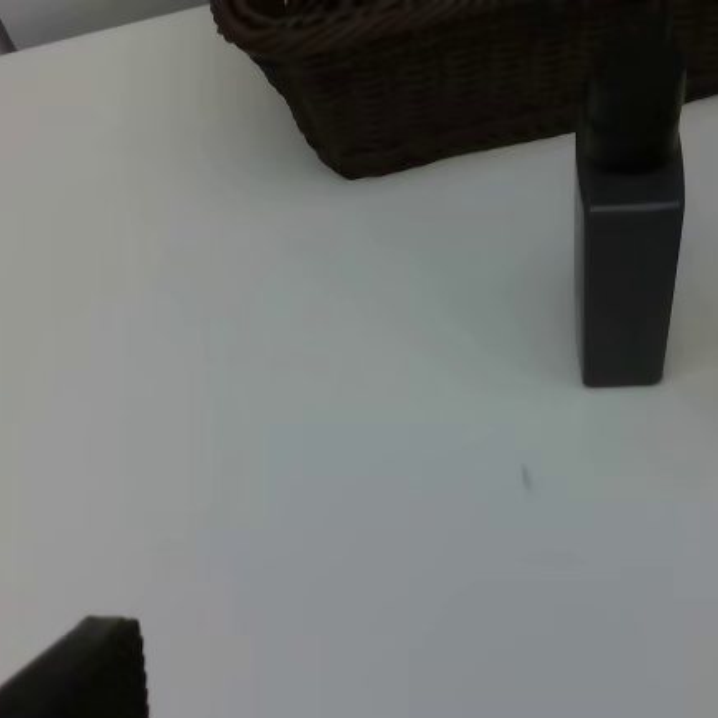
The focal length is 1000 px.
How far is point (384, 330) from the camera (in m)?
0.457
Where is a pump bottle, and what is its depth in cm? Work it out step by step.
Location: (632, 247)
Edge pixels: (579, 193), (684, 193)
Size in the image = 684 − 579 = 105 px
True size ≈ 3.5 cm
Depth = focal length × true size / size in the image = 1000 × 3.5 / 105 = 33.3 cm
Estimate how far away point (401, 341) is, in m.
0.452
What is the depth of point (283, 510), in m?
0.409
